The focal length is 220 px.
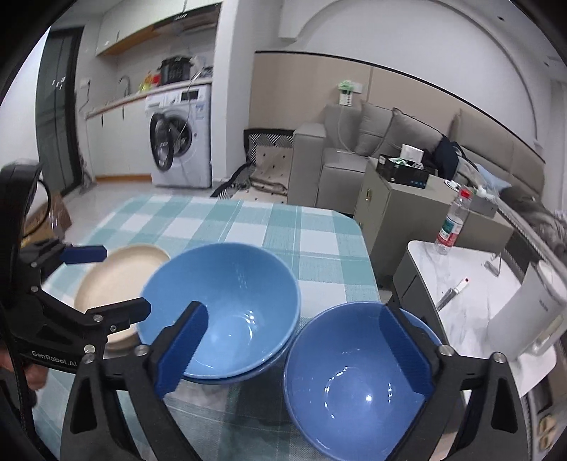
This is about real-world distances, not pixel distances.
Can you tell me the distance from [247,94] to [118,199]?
1.499m

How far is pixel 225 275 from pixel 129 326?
158 mm

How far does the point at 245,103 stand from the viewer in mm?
1587

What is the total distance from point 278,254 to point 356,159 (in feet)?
4.336

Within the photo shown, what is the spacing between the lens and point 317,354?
0.675 ft

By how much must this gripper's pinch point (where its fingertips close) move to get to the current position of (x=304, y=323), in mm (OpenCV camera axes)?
(14, 74, 163)

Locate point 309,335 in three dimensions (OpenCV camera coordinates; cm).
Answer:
(1.5, 8.8, 19.8)

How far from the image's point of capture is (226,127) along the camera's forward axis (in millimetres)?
1369

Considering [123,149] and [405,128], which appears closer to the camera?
[405,128]

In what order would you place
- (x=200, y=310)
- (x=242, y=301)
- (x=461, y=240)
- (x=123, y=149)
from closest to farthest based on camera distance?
(x=200, y=310), (x=242, y=301), (x=461, y=240), (x=123, y=149)

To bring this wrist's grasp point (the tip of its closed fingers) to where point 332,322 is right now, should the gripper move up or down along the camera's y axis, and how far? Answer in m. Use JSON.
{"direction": "down", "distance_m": 0.044}

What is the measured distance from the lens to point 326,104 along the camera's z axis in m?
1.578

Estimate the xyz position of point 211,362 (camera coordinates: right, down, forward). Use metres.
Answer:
(-0.094, 0.135, 0.209)

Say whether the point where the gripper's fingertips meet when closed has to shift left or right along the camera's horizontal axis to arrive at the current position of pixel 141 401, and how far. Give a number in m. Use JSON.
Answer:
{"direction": "left", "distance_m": 0.046}

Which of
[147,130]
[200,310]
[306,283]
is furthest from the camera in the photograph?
[147,130]

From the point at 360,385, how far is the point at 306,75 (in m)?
2.073

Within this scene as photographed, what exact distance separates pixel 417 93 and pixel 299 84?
1096mm

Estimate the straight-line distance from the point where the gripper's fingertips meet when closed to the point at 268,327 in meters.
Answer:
0.117

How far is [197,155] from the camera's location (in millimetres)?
1462

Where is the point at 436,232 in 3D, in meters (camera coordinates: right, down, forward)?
(0.547, -0.048, 0.703)

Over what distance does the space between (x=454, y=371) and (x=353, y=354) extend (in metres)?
0.194

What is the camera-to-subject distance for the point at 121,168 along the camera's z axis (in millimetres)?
1658

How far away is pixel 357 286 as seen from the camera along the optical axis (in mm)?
357

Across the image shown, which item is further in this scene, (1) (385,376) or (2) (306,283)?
(2) (306,283)

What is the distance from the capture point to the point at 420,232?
71.7 centimetres

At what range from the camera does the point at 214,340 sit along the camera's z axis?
0.778 ft

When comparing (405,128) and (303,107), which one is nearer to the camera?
(405,128)
